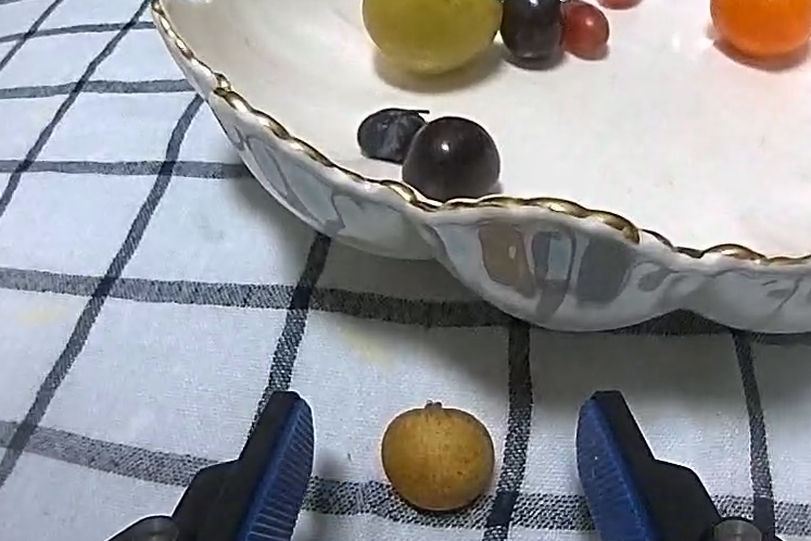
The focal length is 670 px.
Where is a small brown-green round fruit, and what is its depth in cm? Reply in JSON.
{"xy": [436, 455], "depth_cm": 12.6}
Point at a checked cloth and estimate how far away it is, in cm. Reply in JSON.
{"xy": [87, 293], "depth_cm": 17.8}
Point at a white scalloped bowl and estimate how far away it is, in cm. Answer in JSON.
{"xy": [666, 176], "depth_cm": 20.0}
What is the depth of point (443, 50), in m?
0.218
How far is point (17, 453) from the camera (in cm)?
13.9
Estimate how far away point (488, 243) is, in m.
0.109
